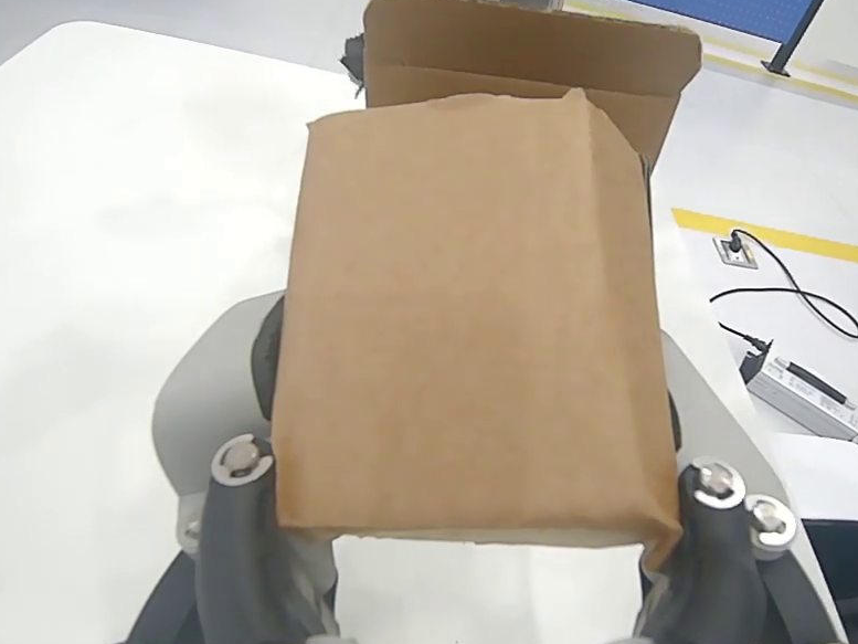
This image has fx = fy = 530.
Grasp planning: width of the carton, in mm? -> approx. 69 millimeters
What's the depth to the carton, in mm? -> approx. 92 millimeters
